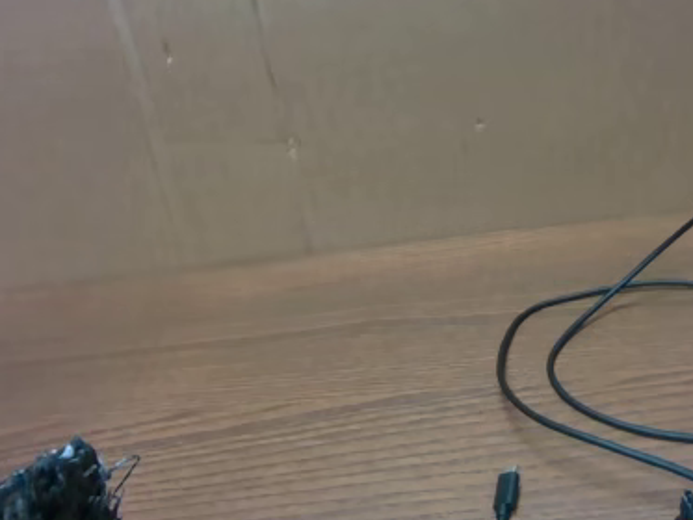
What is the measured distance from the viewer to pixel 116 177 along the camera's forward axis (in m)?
0.680

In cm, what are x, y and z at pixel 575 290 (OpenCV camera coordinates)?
(19.1, 2.5, 48.4)

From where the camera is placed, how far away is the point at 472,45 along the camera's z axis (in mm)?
557

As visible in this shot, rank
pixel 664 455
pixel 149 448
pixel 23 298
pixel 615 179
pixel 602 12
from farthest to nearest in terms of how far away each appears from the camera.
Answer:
pixel 23 298 → pixel 615 179 → pixel 602 12 → pixel 149 448 → pixel 664 455

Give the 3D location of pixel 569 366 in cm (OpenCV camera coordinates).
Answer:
(15.3, 7.3, 39.9)

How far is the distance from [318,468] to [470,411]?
0.101 m

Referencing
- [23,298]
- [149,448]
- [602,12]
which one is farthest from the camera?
[23,298]

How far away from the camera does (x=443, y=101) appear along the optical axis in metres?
0.583

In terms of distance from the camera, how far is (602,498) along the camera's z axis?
11.71 inches

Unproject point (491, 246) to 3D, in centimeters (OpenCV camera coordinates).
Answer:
(14.7, -1.4, 59.8)

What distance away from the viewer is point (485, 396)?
15.40 inches

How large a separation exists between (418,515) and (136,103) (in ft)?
1.664

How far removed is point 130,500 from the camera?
38.3cm

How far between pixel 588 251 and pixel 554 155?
10.8cm

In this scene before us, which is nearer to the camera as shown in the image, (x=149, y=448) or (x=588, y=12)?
(x=149, y=448)

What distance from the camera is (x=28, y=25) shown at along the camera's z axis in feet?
2.065

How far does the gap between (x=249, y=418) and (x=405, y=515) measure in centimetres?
14.8

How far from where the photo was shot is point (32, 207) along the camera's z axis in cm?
71.3

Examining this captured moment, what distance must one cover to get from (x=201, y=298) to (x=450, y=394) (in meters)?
0.320

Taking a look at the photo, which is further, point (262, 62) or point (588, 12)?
point (262, 62)

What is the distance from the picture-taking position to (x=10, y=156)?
69.3cm

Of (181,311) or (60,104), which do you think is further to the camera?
(60,104)

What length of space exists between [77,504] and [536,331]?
400mm
